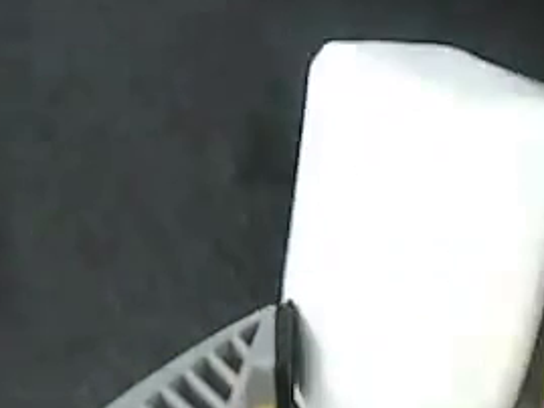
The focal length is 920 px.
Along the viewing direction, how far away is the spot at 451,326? It's roughly 0.110 m from the lens.
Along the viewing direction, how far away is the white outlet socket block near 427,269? It's roughly 0.108 m from the lens.
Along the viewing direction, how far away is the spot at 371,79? It's roughly 0.106 m from the lens.
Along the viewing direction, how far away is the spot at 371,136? It's roughly 0.107 m from the lens.
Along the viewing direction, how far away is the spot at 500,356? It's roughly 0.111 m from the lens.
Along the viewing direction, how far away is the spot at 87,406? It's roughly 0.136 m from the lens.
